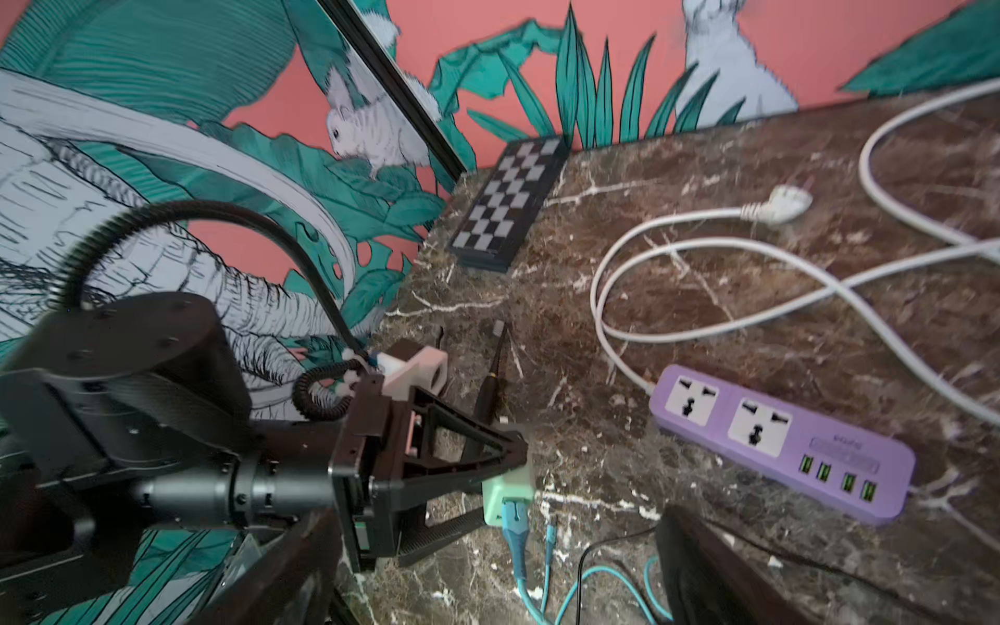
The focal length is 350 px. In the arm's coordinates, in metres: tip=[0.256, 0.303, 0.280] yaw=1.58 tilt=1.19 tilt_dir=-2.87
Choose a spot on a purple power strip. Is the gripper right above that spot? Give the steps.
Purple power strip: pixel (828, 459)
Where the gripper would land: (679, 578)
Offset right in the image ≈ 0.120 m
Offset up in the image ≈ 0.061 m
Image right, in the arm's axes = (cos(yaw), sin(yaw)) = (cos(1.58), sin(1.58)) = (-0.009, 1.000)
Image up, in the arm's axes = (-sin(yaw), cos(yaw)) = (-1.000, -0.009)
Move = offset right · image right + offset up · image up = 0.120 · (-0.009, 1.000) + 0.061 · (-1.000, -0.009) = (-0.062, 0.119) m
Target = tip + move = (0.256, 0.303) + (-0.062, 0.119) = (0.194, 0.422) m
Length of the move = √((-0.062)² + 0.119²) = 0.134 m
Lined up (within 0.02 m)? 0.134 ≥ 0.02, so no
